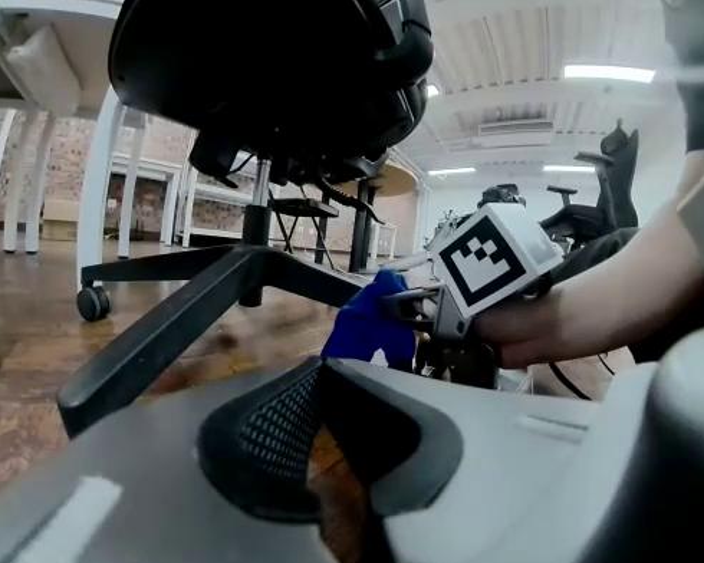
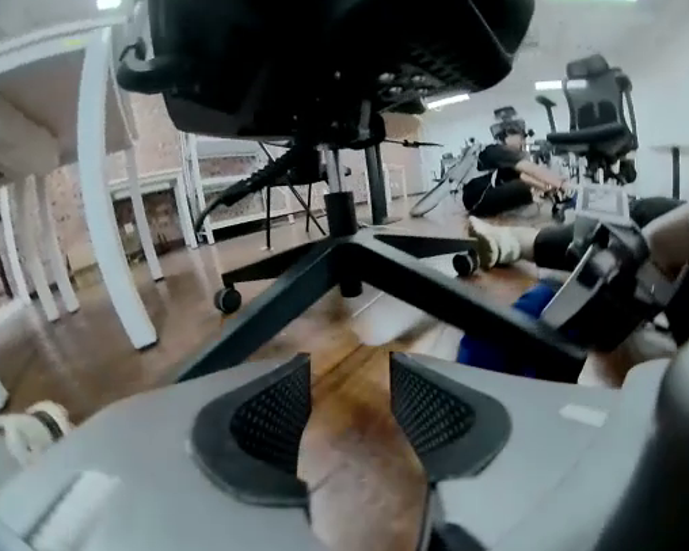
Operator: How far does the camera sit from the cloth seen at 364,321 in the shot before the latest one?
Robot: It's roughly 0.29 meters from the lens.
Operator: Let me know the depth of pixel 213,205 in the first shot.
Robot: Depth: 2.21 meters.
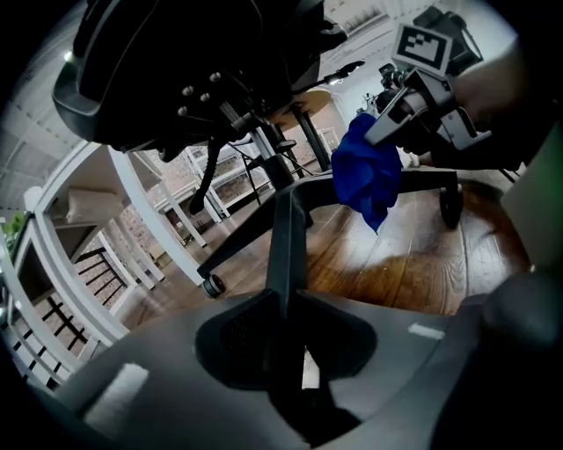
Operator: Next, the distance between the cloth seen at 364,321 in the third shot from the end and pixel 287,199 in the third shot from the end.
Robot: Roughly 0.98 meters.
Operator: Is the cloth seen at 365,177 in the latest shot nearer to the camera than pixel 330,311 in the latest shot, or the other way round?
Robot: Pixel 330,311 in the latest shot is closest.
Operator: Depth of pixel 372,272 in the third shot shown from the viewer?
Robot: Depth: 0.19 meters.
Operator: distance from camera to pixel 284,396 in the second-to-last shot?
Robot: Close to 0.09 meters.
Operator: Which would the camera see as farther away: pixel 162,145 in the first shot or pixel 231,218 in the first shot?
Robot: Probably pixel 231,218 in the first shot.
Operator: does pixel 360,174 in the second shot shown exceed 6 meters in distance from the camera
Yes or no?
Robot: no
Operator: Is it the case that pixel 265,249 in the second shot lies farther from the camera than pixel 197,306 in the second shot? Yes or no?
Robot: yes
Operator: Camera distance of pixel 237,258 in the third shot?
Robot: 0.50 meters from the camera.
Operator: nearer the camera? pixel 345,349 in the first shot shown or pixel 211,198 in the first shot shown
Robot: That's pixel 345,349 in the first shot shown.
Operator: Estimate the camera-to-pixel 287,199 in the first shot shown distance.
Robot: That's 1.06 meters.
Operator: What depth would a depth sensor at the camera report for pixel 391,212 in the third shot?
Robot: 0.28 meters or so.
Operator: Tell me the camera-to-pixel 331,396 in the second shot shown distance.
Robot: Depth: 0.25 meters.
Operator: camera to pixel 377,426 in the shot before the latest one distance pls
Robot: About 0.20 meters.
